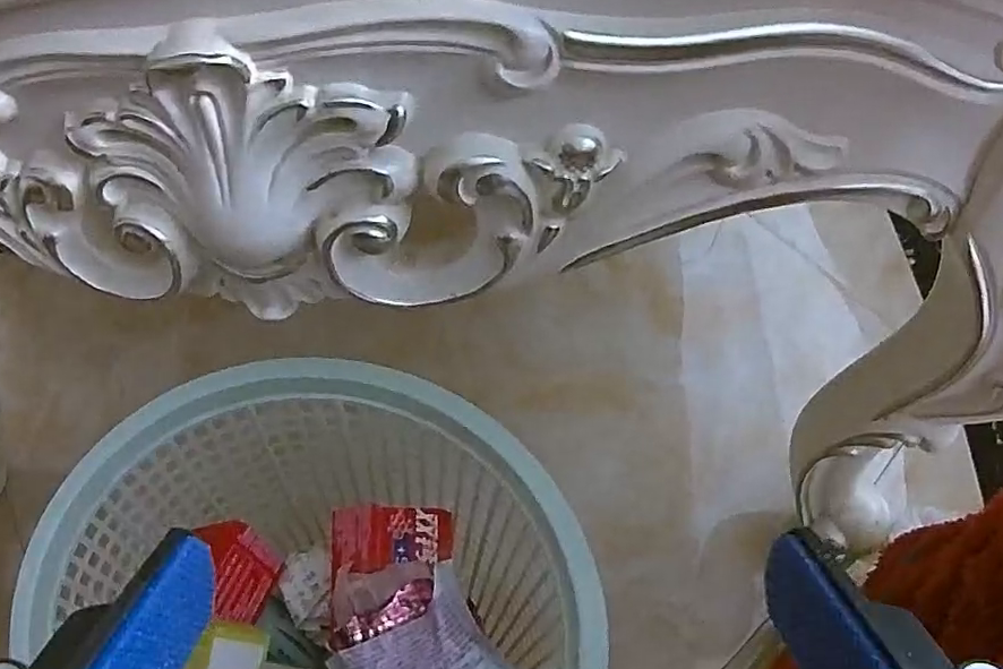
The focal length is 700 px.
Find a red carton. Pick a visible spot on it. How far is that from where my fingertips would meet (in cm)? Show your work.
Where the fingertips would meet: pixel (499, 531), depth: about 12.9 cm
Red carton: pixel (370, 539), depth: about 31.6 cm
Forward = object depth - fingertip depth = 31.6 - 12.9 = 18.7 cm
Right of the fingertips: about -5.9 cm
Down from the fingertips: about 5.8 cm
Distance = sqrt(forward^2 + right^2 + down^2) = sqrt(18.7^2 + (-5.9)^2 + 5.8^2) = 20.4 cm
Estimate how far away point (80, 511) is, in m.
0.272
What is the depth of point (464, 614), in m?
0.276
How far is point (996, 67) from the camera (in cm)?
19.5
